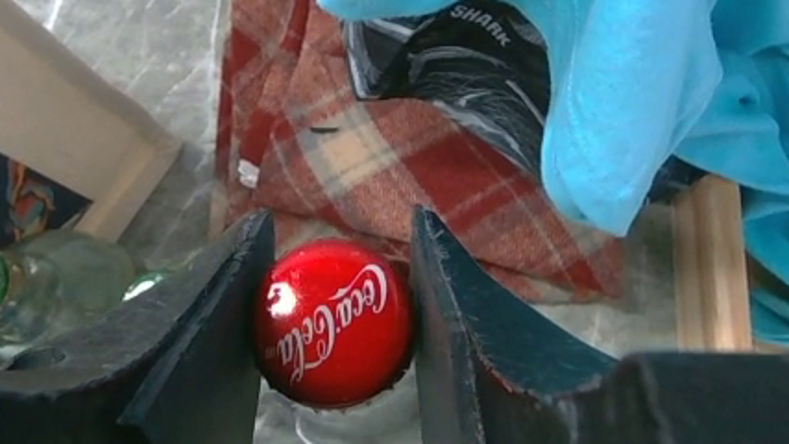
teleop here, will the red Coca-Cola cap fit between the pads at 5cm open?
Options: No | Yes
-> Yes
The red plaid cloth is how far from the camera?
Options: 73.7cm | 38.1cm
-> 38.1cm
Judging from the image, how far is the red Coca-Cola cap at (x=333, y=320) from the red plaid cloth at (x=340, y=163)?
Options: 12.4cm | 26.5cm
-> 26.5cm
